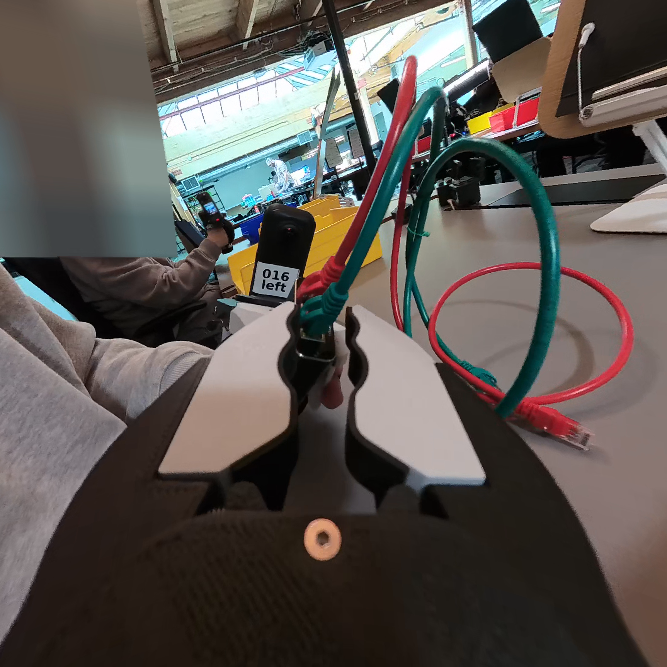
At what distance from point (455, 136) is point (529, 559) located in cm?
293.3

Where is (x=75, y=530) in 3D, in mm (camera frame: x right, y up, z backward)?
(-45, -34, -54)

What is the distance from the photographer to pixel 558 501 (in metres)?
0.063

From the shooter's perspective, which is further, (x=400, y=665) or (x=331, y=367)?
(x=331, y=367)

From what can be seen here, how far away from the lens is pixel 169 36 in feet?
12.875

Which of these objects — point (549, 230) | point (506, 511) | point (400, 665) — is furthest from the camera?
point (549, 230)

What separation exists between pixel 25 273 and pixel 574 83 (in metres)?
1.287

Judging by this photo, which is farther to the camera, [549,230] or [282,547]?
[549,230]

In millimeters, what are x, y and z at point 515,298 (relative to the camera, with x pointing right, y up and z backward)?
(197, 39, -343)

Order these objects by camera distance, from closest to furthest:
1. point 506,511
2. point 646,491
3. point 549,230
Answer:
1. point 506,511
2. point 549,230
3. point 646,491

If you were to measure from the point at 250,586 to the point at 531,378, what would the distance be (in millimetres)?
118

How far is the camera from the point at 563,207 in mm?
514

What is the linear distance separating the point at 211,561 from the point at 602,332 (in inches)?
12.51

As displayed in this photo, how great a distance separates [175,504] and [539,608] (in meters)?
0.060

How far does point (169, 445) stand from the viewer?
0.069 metres

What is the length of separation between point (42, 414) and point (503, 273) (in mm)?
488

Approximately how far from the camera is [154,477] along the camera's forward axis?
0.063 metres

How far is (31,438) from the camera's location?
21.9cm

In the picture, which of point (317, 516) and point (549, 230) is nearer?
point (317, 516)

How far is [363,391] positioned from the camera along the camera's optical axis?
0.280ft

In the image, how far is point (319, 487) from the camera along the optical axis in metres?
0.229

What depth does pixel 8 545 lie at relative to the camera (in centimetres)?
17.6

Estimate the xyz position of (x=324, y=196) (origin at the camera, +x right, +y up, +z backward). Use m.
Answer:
(-0.038, 0.563, -1.257)
